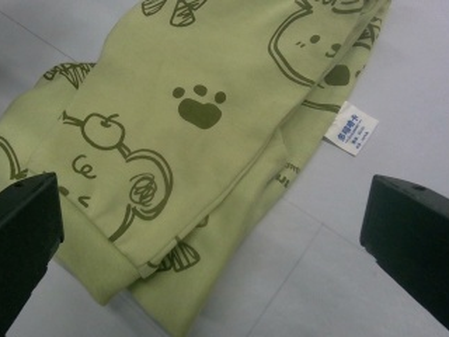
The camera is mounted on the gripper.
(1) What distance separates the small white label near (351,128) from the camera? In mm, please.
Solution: 168
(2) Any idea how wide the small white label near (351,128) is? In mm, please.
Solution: 19
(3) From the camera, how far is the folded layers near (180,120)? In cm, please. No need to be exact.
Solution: 16
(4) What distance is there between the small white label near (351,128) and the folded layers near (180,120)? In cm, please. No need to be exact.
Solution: 10
